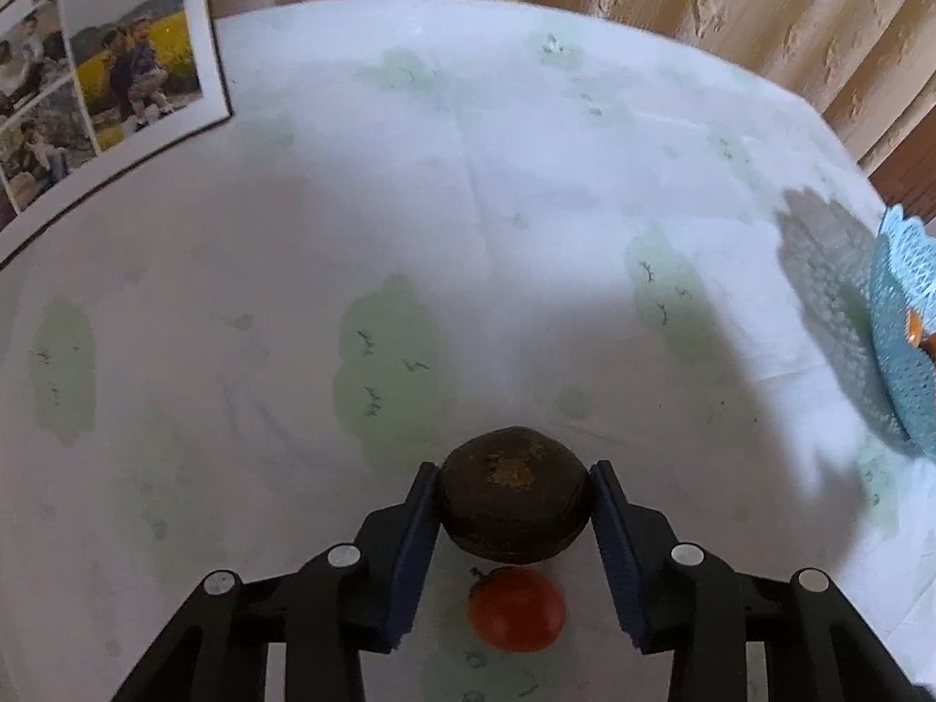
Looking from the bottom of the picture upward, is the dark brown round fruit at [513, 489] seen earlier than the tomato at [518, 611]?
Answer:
No.
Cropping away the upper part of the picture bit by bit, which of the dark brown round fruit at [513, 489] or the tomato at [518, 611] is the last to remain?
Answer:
The tomato.
